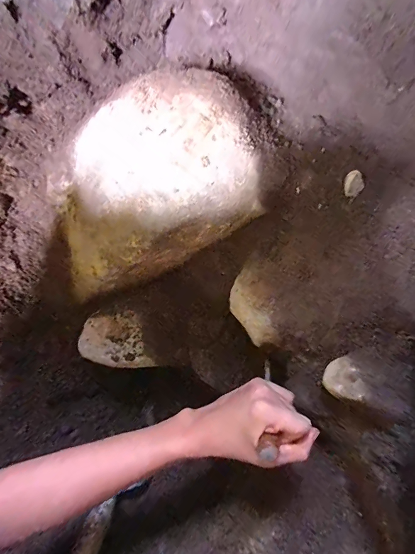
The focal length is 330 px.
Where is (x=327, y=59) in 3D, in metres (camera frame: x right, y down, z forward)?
(0.136, -0.247, 0.375)

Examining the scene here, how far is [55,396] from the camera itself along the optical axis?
555 millimetres

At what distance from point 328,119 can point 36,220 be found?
453 mm

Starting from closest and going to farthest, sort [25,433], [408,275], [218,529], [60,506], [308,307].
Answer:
[60,506] < [408,275] < [308,307] < [218,529] < [25,433]

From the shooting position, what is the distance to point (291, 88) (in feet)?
1.366

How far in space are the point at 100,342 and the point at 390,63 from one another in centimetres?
47.9

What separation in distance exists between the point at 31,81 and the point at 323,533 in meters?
0.685

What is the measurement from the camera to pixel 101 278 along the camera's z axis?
1.482ft

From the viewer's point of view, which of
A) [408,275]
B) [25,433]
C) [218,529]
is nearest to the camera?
[408,275]

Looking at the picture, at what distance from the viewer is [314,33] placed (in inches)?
14.35

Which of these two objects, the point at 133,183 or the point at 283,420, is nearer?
the point at 283,420

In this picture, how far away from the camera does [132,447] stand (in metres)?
0.343

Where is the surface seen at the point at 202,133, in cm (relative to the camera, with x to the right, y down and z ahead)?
(-0.5, -14.7, 33.7)

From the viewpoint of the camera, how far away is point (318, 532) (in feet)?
1.358

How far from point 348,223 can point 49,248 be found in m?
0.443

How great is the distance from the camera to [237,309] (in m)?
0.414

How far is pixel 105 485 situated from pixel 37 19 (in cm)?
49.6

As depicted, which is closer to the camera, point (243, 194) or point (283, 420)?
point (283, 420)

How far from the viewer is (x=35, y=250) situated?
52.7 centimetres

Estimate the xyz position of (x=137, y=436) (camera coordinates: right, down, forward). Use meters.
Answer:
(-0.075, 0.171, 0.353)

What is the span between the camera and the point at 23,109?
474 mm

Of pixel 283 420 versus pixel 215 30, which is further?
pixel 215 30

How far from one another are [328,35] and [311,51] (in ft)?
0.077
